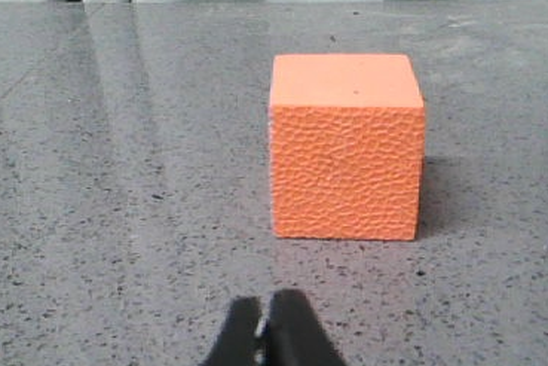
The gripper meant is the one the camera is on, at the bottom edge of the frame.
Operator: how far ahead of the gripper tips is the orange cube seen at [348, 113] along its axis
Answer in inches.
Robot: The orange cube seen at [348, 113] is 6.5 inches ahead.
Operator: How far must the arm move sideways so the gripper is aligned with the orange cube seen at [348, 113]? Answer in inches.
Robot: Around 1.1 inches to the right.
